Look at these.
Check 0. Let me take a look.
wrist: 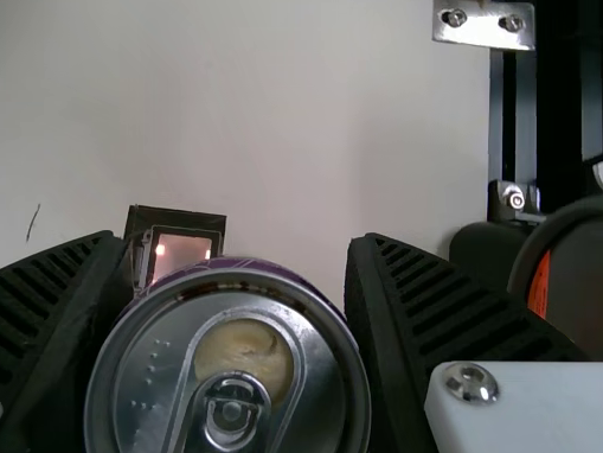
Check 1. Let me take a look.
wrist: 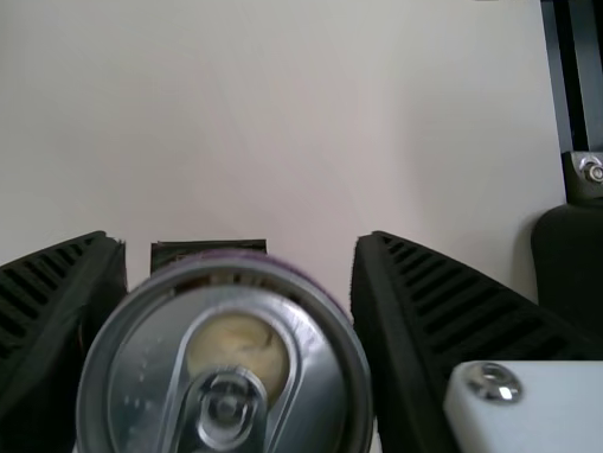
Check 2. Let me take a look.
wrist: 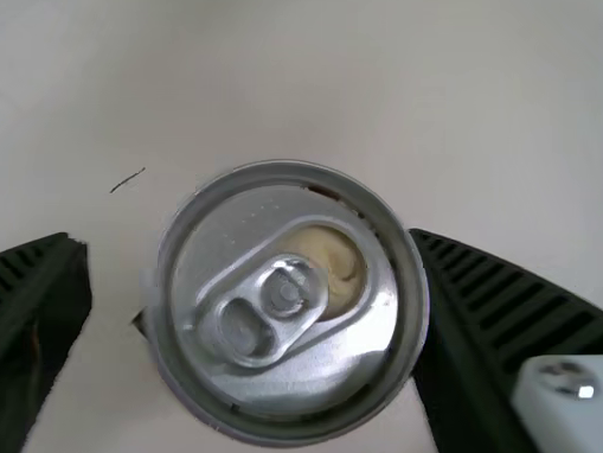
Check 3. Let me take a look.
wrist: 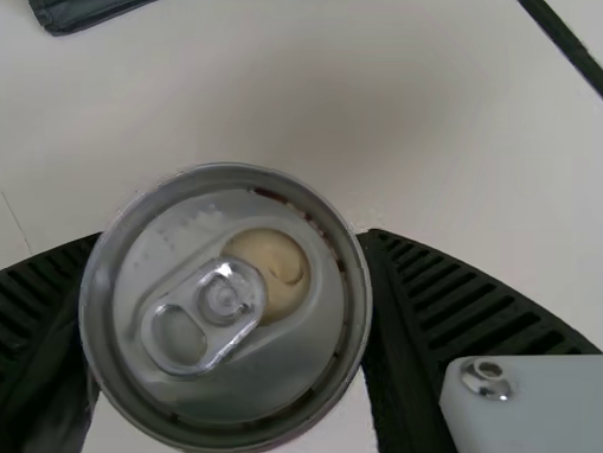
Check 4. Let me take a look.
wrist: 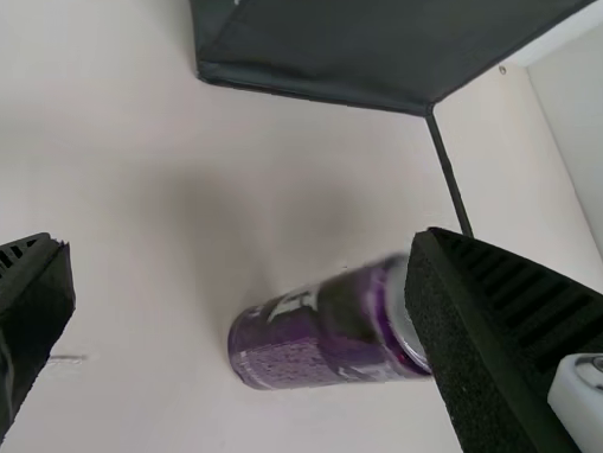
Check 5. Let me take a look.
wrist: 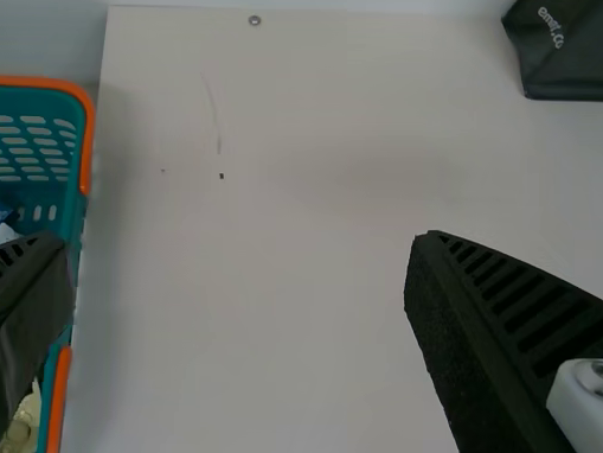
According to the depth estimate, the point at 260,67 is 50.8 centimeters from the camera.
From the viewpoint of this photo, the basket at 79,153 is 37.5 centimeters away.
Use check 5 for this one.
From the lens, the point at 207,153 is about 46.2 centimeters away.
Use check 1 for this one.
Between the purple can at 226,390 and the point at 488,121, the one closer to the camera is the purple can at 226,390.
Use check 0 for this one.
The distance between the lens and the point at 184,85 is 28.1 centimeters.
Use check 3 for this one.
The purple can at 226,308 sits 9.1 centimeters from the camera.
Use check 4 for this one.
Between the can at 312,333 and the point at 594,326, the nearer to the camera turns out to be the point at 594,326.
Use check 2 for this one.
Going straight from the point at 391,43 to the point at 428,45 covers 2.5 centimeters.
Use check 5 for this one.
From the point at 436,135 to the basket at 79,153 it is 36.1 centimeters.
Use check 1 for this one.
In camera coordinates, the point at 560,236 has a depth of 22.9 centimeters.
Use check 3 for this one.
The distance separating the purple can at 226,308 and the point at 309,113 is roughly 19.1 centimeters.
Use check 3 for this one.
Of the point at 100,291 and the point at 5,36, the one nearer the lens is the point at 100,291.
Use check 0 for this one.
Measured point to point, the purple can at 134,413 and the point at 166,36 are 25.5 centimeters apart.
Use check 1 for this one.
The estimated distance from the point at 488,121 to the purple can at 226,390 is 22.1 centimeters.
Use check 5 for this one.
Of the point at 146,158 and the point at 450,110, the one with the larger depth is the point at 450,110.
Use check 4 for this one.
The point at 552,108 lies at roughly 70.4 centimeters from the camera.
